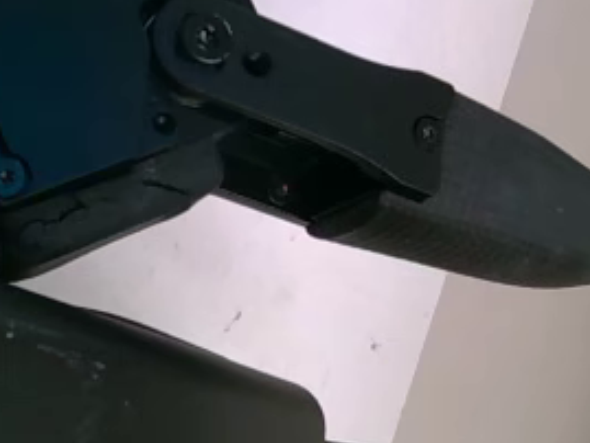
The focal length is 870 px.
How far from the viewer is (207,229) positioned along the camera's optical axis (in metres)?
0.31

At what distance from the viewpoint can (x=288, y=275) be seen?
364mm

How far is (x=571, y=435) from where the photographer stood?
0.48 metres

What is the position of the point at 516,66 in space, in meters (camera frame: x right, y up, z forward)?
(0.139, 0.098, 0.544)

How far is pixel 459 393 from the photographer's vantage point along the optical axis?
51.6 cm

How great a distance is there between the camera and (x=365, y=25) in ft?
1.20

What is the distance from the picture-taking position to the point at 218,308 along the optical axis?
32.5 centimetres

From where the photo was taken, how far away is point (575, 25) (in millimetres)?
531

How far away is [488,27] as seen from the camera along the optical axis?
1.608 feet

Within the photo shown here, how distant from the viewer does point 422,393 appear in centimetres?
52.6
